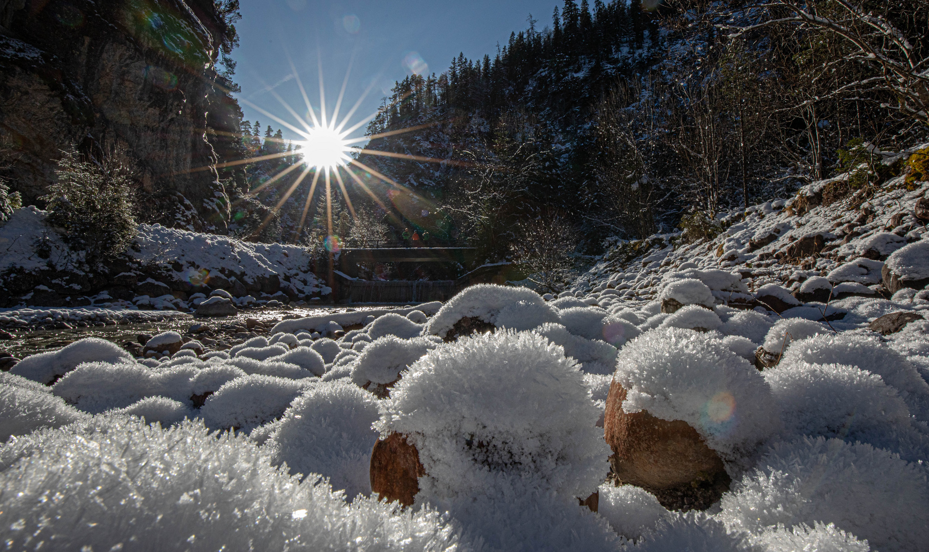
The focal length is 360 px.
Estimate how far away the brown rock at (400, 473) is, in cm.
120.2
